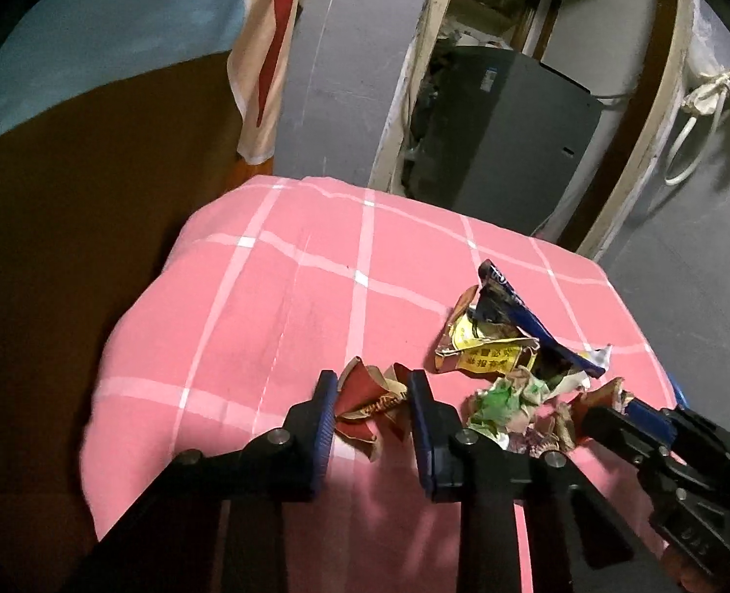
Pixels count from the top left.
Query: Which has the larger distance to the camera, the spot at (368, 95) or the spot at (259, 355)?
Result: The spot at (368, 95)
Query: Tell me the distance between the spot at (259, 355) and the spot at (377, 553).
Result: Approx. 3.7in
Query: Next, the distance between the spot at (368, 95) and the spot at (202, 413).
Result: Approx. 22.1in
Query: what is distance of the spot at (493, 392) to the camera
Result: Approx. 4.8in
